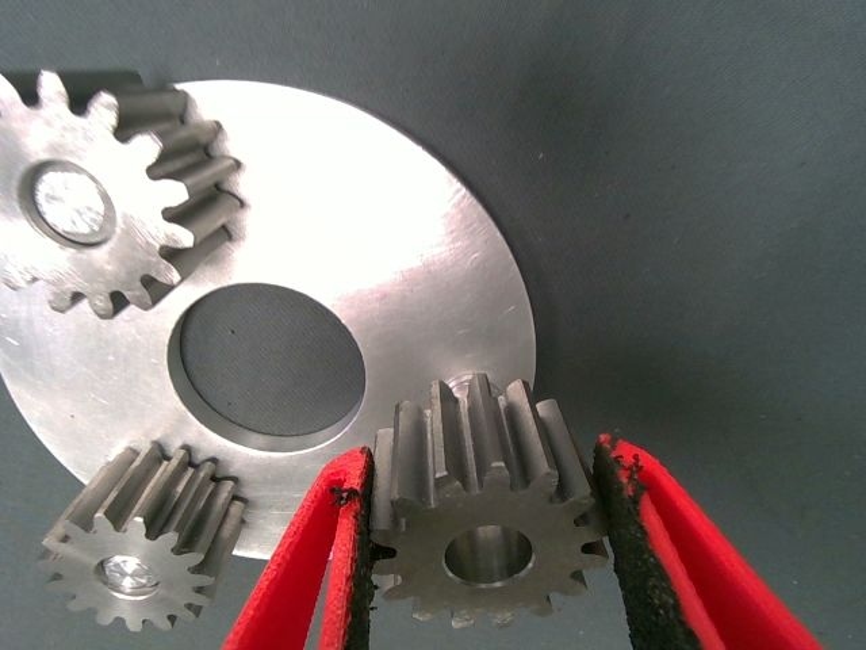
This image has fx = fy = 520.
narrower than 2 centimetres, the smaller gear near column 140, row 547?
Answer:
No.
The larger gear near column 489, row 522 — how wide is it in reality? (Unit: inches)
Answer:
About 1.4 inches.
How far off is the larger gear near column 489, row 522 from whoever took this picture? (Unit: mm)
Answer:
Around 82 millimetres.
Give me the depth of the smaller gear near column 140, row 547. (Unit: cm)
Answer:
12.2 centimetres.
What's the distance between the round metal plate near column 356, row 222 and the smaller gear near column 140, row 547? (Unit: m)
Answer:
Just about 0.092 metres.
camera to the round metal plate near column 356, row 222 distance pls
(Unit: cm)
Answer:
It's 11.6 centimetres away.
